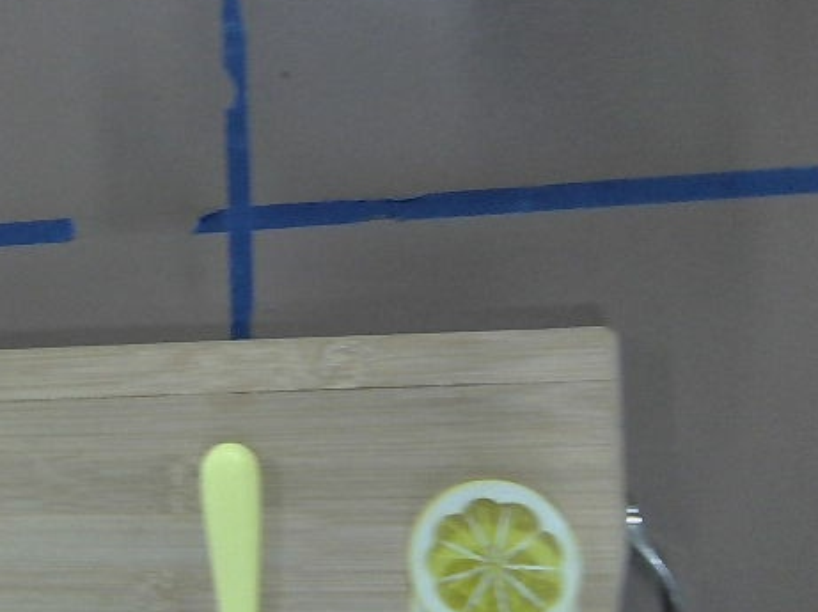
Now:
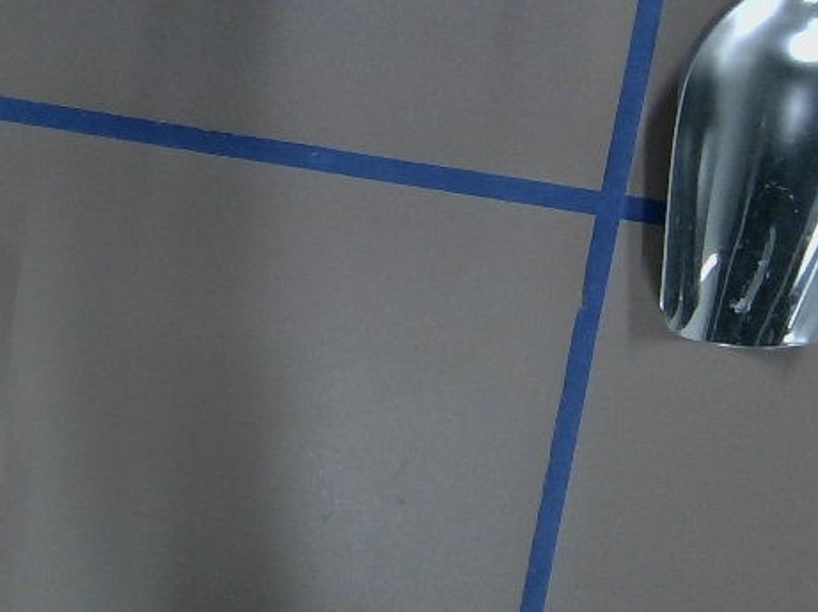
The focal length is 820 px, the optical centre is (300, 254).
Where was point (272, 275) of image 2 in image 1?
out of view
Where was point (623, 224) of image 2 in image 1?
out of view
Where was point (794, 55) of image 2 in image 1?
out of view
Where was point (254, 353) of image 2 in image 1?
out of view
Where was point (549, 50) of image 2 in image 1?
out of view
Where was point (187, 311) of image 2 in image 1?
out of view
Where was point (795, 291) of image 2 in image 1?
out of view
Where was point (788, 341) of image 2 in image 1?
out of view
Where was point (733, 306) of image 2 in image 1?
out of view
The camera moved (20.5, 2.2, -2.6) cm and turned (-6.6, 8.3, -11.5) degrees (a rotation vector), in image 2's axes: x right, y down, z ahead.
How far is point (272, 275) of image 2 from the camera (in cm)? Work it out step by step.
In image 1: out of view, so can't triangulate
Estimated depth ≈ 34.6 cm
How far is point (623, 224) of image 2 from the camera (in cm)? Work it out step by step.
In image 1: out of view, so can't triangulate
Estimated depth ≈ 33.9 cm
